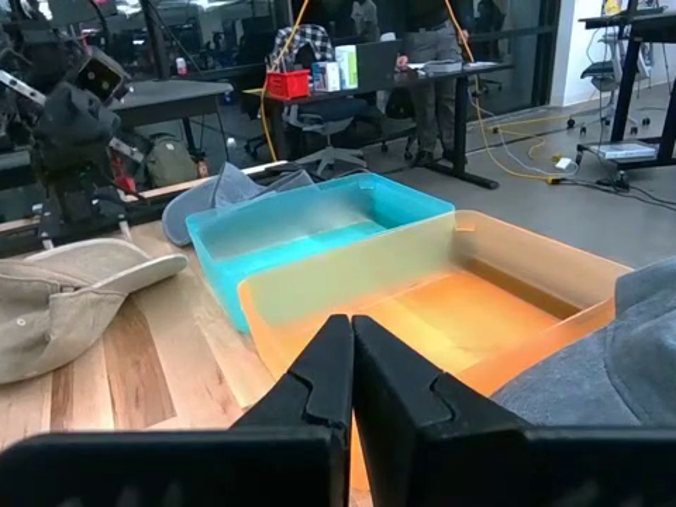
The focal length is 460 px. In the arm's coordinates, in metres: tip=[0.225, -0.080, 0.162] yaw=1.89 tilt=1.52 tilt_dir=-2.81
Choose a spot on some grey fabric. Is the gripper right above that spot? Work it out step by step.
Grey fabric: at (659, 371)
Where the gripper would land: below the picture
Gap right in the picture ≈ 0.142 m
Gap up in the picture ≈ 0.082 m
Picture right, in the arm's axes = (cos(yaw), sin(yaw)) = (cos(1.89), sin(1.89)) = (-0.314, 0.949)
Picture up, in the arm's axes = (-sin(yaw), cos(yaw)) = (-0.949, -0.314)
Move = gap right × picture right + gap up × picture up = 0.142 × (-0.314, 0.949) + 0.082 × (-0.949, -0.314) = (-0.122, 0.109) m
New position = tip + move = (0.225, -0.080) + (-0.122, 0.109) = (0.103, 0.029) m
Length of the move = √((-0.122)² + 0.109²) = 0.164 m
Lined up (within 0.02 m)? 0.164 ≥ 0.02, so no
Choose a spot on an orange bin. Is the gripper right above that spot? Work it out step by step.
Orange bin: at (490, 295)
Where the gripper would land: below the picture
Gap right in the picture ≈ 0.140 m
Gap up in the picture ≈ 0.300 m
Picture right, in the arm's axes = (cos(yaw), sin(yaw)) = (cos(1.89), sin(1.89)) = (-0.314, 0.949)
Picture up, in the arm's axes = (-sin(yaw), cos(yaw)) = (-0.949, -0.314)
Move = gap right × picture right + gap up × picture up = 0.140 × (-0.314, 0.949) + 0.300 × (-0.949, -0.314) = (-0.329, 0.039) m
New position = tip + move = (0.225, -0.080) + (-0.329, 0.039) = (-0.104, -0.041) m
Length of the move = √((-0.329)² + 0.039²) = 0.331 m
Lined up (within 0.02 m)? 0.331 ≥ 0.02, so no
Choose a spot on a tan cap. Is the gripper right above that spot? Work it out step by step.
Tan cap: at (42, 302)
Where the gripper would land: below the picture
Gap right in the picture ≈ -0.285 m
Gap up in the picture ≈ 0.281 m
Picture right, in the arm's axes = (cos(yaw), sin(yaw)) = (cos(1.89), sin(1.89)) = (-0.314, 0.949)
Picture up, in the arm's axes = (-sin(yaw), cos(yaw)) = (-0.949, -0.314)
Move = gap right × picture right + gap up × picture up = -0.285 × (-0.314, 0.949) + 0.281 × (-0.949, -0.314) = (-0.177, -0.359) m
New position = tip + move = (0.225, -0.080) + (-0.177, -0.359) = (0.048, -0.439) m
Length of the move = √((-0.177)² + (-0.359)²) = 0.400 m
Lined up (within 0.02 m)? 0.400 ≥ 0.02, so no
